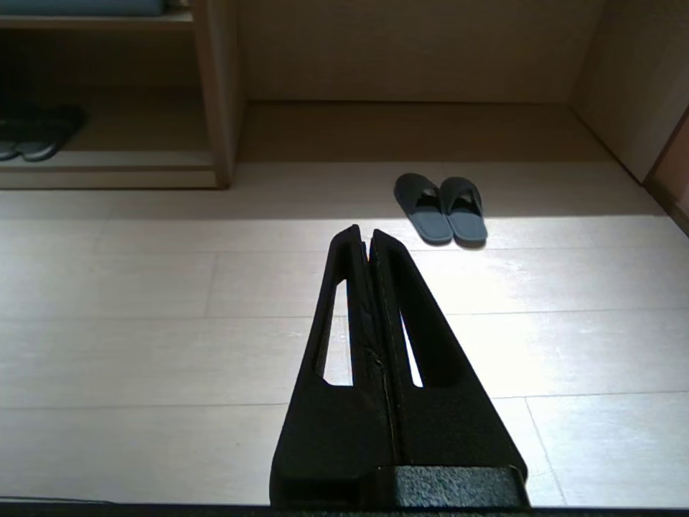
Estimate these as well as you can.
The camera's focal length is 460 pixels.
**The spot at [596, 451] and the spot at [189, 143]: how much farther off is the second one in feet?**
~1.6 ft

